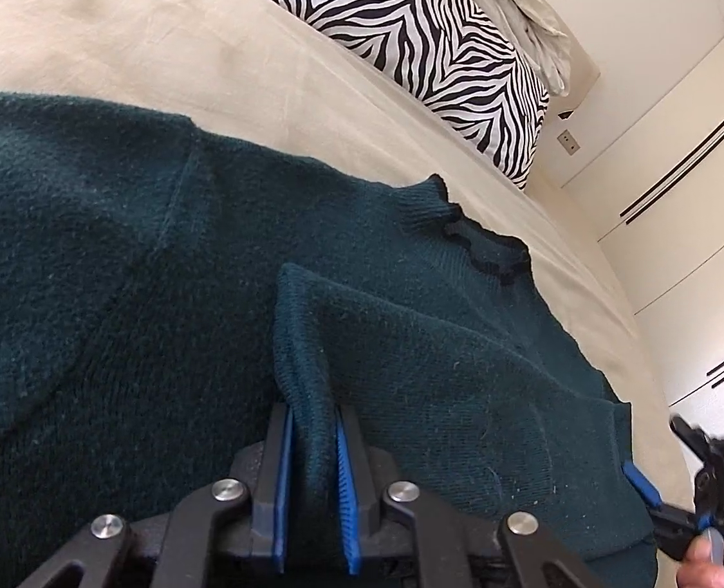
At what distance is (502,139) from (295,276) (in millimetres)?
663

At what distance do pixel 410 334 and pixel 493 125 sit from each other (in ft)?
2.068

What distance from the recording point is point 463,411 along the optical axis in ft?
0.565

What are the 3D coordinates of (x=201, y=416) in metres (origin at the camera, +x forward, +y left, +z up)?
(0.095, 0.042, -0.032)

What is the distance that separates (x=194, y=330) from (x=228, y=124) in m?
0.163

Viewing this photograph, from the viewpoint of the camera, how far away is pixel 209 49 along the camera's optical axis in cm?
26.8

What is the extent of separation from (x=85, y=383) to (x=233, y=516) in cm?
4.8

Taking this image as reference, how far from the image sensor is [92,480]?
0.221 ft

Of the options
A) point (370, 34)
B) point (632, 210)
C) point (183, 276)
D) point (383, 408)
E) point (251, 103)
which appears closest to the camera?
point (183, 276)

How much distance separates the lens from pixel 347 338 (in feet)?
0.470

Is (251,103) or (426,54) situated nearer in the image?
(251,103)

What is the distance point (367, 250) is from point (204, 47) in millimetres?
235

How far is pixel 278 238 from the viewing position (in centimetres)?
15.1

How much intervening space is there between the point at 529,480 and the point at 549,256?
17.32 inches

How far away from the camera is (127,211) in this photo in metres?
0.103

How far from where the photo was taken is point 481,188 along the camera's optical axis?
1.675ft

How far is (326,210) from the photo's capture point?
0.595ft

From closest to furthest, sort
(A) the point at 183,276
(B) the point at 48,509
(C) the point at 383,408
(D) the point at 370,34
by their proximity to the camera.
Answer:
(B) the point at 48,509
(A) the point at 183,276
(C) the point at 383,408
(D) the point at 370,34

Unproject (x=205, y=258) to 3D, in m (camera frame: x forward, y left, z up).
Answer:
(0.118, 0.049, 0.011)

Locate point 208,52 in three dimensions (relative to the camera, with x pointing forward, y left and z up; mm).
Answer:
(264, 116, 200)

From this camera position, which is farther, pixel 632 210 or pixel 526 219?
pixel 632 210

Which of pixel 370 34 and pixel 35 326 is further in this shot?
pixel 370 34

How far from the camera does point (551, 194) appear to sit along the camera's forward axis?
991 millimetres
